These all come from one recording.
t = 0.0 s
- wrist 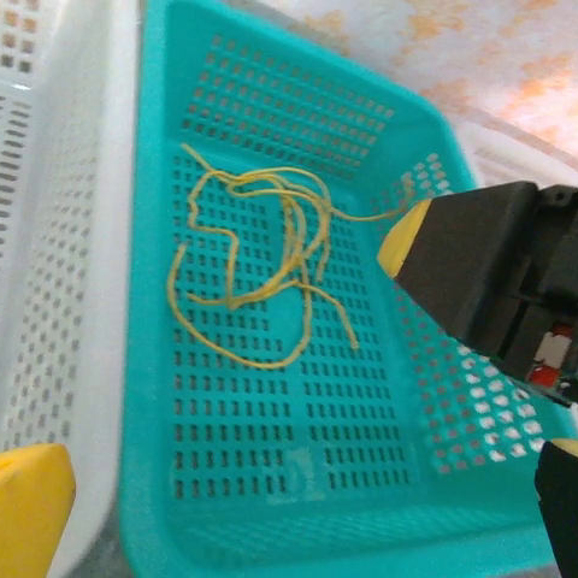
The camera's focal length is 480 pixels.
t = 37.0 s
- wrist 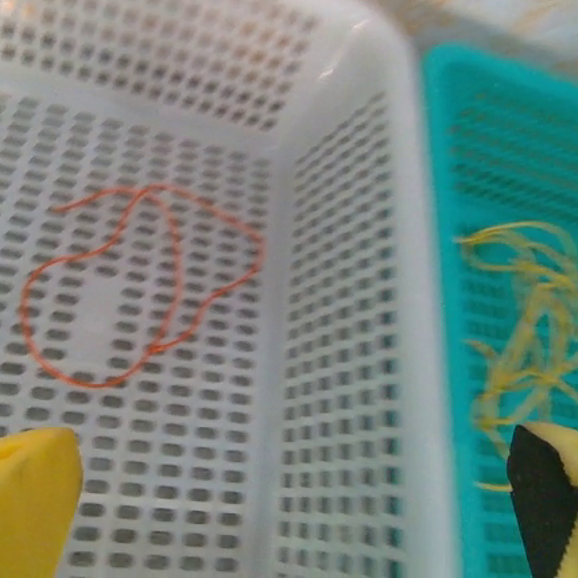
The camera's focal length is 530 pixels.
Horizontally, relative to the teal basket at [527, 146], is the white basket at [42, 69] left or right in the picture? Left
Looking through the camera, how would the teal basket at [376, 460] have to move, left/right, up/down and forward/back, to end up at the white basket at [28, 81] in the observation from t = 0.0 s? 24.0 cm left, 26.1 cm up, 0.2 cm back
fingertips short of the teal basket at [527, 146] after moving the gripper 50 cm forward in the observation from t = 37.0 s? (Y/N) N
